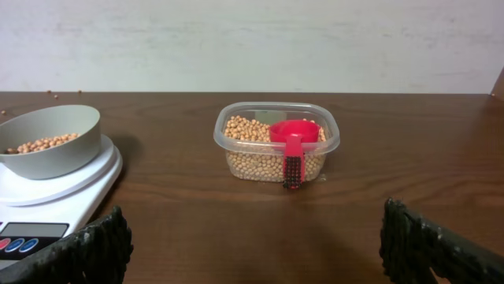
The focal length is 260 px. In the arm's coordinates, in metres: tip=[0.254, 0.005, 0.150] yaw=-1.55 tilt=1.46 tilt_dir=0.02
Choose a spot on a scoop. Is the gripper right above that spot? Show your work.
Scoop: pixel (294, 132)
Where the gripper would land: below the image
Gap right in the image: about 0.059 m
Gap up in the image: about 0.240 m
Image right, in the arm's axes = (cos(yaw), sin(yaw)) = (cos(-1.55), sin(-1.55)) = (0.021, -1.000)
Image up, in the arm's axes = (-sin(yaw), cos(yaw)) = (1.000, 0.021)
Move = gap right * image right + gap up * image up = 0.059 * (0.021, -1.000) + 0.240 * (1.000, 0.021) = (0.241, -0.054) m
New position = tip + move = (0.254, 0.005) + (0.241, -0.054) = (0.495, -0.049) m
Distance to move = sqrt(0.241^2 + (-0.054)^2) = 0.247 m
Lined up (within 0.02 m)? 0.247 >= 0.02, so no
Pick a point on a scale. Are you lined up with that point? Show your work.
Scale: pixel (48, 206)
Where the gripper would land: below the image
Gap right in the image: about -0.228 m
Gap up in the image: about 0.142 m
Image right, in the arm's axes = (cos(yaw), sin(yaw)) = (cos(-1.55), sin(-1.55)) = (0.021, -1.000)
Image up, in the arm's axes = (-sin(yaw), cos(yaw)) = (1.000, 0.021)
Move = gap right * image right + gap up * image up = -0.228 * (0.021, -1.000) + 0.142 * (1.000, 0.021) = (0.137, 0.231) m
New position = tip + move = (0.254, 0.005) + (0.137, 0.231) = (0.391, 0.236) m
Distance to move = sqrt(0.137^2 + 0.231^2) = 0.269 m
Lined up (within 0.02 m)? 0.269 >= 0.02, so no
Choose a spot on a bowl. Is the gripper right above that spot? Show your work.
Bowl: pixel (60, 121)
Where the gripper would land: below the image
Gap right in the image: about -0.267 m
Gap up in the image: about 0.254 m
Image right, in the arm's axes = (cos(yaw), sin(yaw)) = (cos(-1.55), sin(-1.55)) = (0.021, -1.000)
Image up, in the arm's axes = (-sin(yaw), cos(yaw)) = (1.000, 0.021)
Move = gap right * image right + gap up * image up = -0.267 * (0.021, -1.000) + 0.254 * (1.000, 0.021) = (0.248, 0.272) m
New position = tip + move = (0.254, 0.005) + (0.248, 0.272) = (0.502, 0.277) m
Distance to move = sqrt(0.248^2 + 0.272^2) = 0.368 m
Lined up (within 0.02 m)? 0.368 >= 0.02, so no
